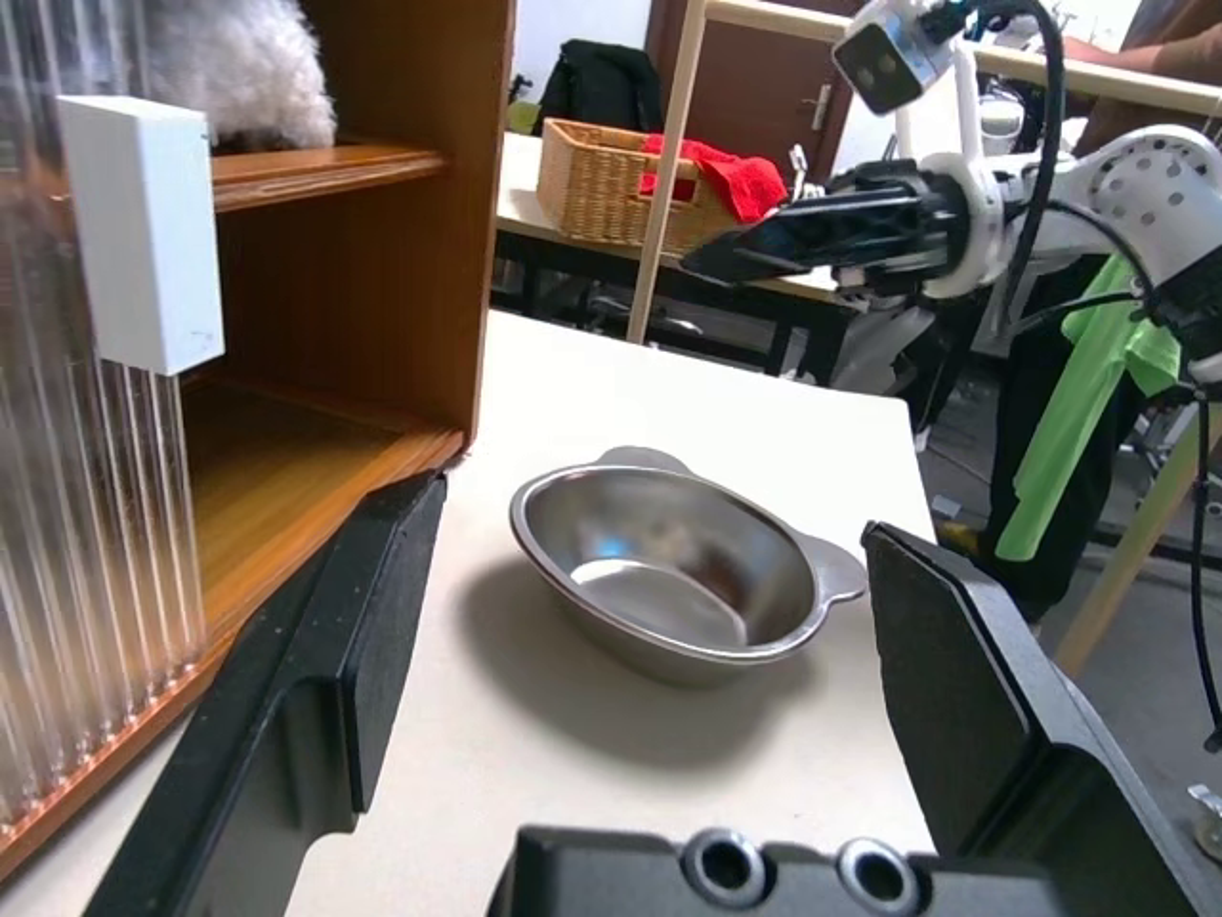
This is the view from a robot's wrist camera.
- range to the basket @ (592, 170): 125.2 cm
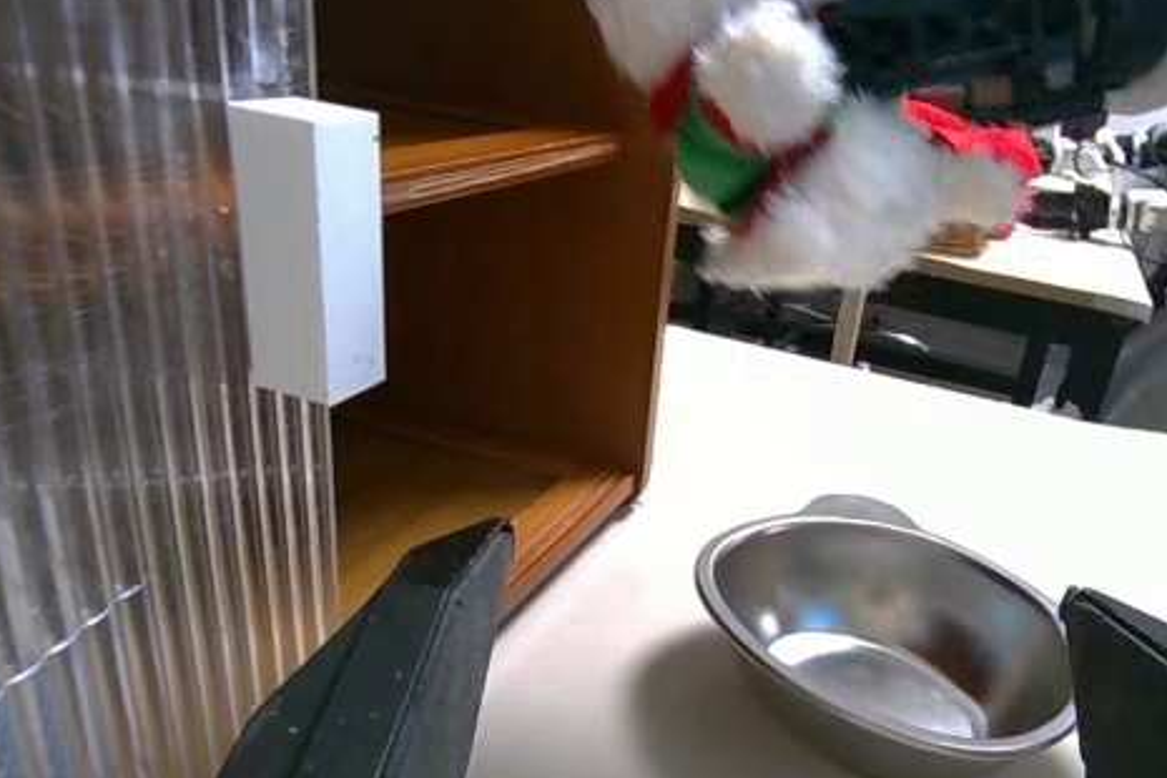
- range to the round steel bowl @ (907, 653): 41.6 cm
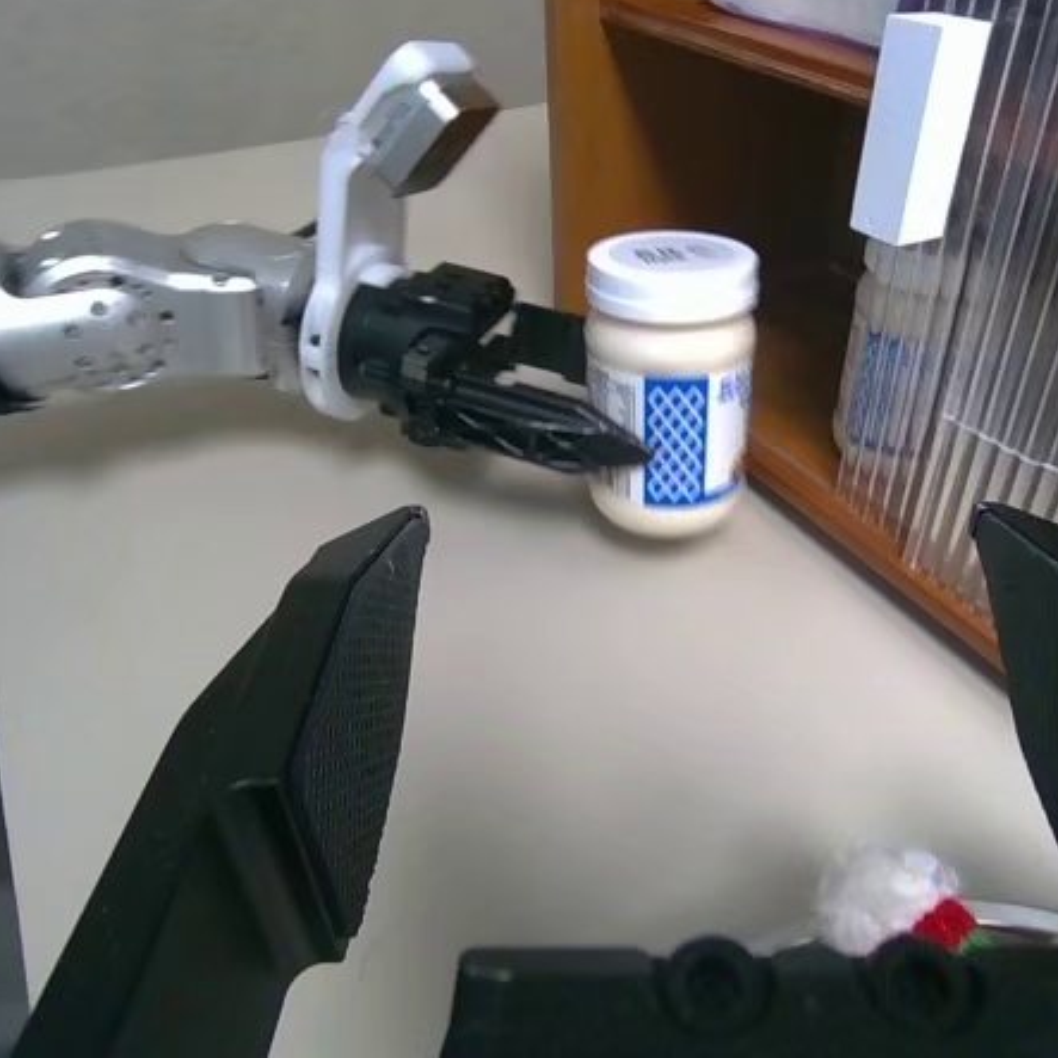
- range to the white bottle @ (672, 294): 28.2 cm
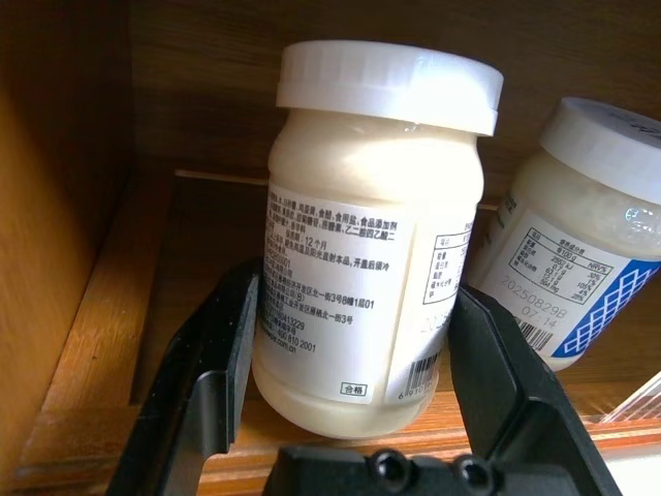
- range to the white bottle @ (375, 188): 7.5 cm
